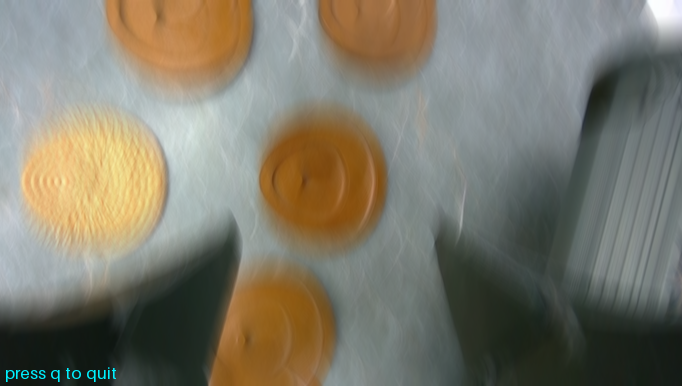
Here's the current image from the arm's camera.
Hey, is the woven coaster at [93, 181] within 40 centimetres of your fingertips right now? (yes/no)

Yes

